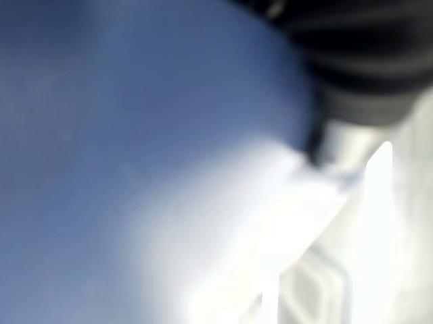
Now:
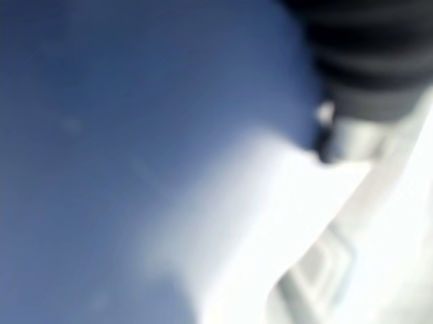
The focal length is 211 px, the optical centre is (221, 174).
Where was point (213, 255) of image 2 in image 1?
out of view
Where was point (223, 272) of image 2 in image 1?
out of view
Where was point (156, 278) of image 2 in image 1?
out of view
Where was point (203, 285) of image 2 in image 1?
out of view
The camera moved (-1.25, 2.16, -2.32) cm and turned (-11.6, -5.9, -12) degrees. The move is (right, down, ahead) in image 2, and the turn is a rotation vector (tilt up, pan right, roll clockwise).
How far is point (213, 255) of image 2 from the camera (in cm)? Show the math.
Same point in image 1: out of view, so can't triangulate
Depth ≈ 13.7 cm
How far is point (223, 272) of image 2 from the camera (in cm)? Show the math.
Same point in image 1: out of view, so can't triangulate
Depth ≈ 14.3 cm
